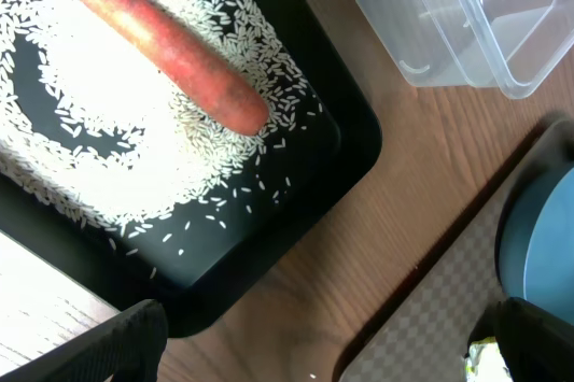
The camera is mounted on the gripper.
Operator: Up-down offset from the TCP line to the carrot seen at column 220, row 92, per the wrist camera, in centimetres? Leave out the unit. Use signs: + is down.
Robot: -3.9
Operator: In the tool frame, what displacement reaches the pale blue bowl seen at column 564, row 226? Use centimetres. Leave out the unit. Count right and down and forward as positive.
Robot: [28.8, 15.3, 29.9]
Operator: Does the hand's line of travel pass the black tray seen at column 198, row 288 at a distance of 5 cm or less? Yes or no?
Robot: No.
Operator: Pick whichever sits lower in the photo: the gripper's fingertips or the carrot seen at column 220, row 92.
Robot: The gripper's fingertips.
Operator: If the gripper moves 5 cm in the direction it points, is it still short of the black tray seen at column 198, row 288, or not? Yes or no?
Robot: Yes.
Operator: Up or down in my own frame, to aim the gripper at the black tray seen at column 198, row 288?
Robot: down
